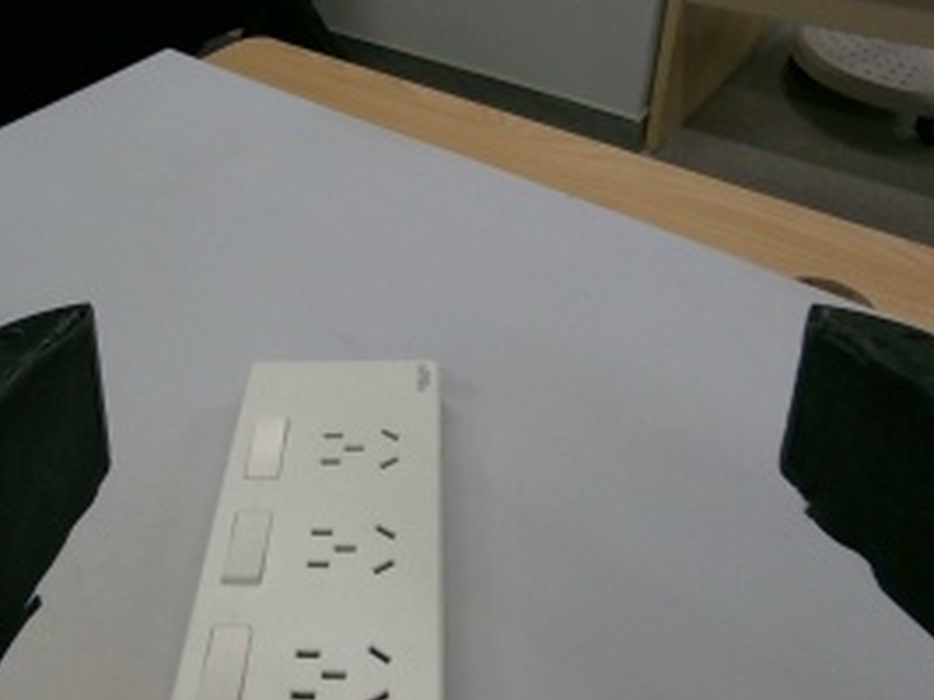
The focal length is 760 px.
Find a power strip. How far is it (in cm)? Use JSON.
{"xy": [316, 624], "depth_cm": 25.1}
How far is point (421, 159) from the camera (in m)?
0.510
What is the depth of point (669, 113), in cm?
163.0
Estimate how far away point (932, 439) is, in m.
0.073
